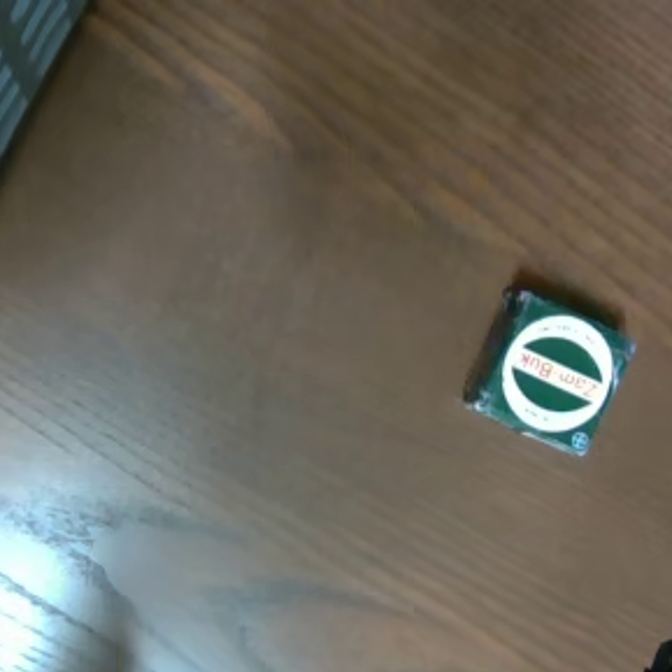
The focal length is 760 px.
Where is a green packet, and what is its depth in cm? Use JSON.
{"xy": [540, 387], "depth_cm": 36.3}
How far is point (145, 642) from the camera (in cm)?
38.9
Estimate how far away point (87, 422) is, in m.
0.373
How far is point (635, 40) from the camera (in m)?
0.375
